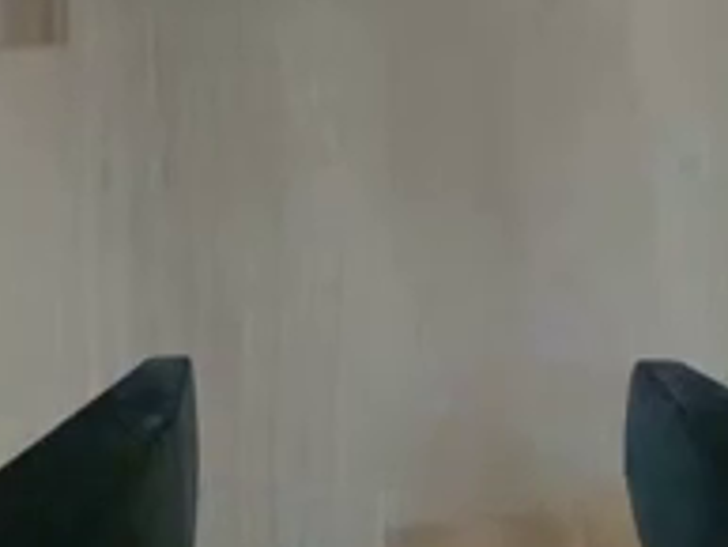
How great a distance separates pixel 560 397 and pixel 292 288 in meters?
0.043

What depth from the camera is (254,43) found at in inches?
7.66

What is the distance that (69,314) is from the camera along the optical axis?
18.8 cm

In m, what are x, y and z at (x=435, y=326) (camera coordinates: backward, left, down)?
(-0.185, -0.010, 0.008)

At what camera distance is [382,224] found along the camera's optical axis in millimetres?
188

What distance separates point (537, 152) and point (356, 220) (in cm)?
3.0

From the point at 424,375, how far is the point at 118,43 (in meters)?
0.073

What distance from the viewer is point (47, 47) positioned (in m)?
0.196

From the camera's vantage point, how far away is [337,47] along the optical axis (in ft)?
0.636

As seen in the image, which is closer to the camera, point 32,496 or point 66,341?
point 32,496

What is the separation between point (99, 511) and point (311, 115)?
12.3 cm

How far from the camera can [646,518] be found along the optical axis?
4.05 inches

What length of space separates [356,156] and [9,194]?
5.5 cm

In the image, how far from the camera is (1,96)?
0.195 m

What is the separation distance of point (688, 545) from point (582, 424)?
0.087 m

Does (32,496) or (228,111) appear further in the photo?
(228,111)

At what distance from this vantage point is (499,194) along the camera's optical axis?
188 mm

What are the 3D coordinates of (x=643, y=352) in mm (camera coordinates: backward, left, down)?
(-183, -41, 11)

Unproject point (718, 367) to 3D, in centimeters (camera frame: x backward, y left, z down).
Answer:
(-18.2, -5.1, 1.4)

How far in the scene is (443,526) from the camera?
179 millimetres

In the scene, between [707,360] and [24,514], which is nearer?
[24,514]
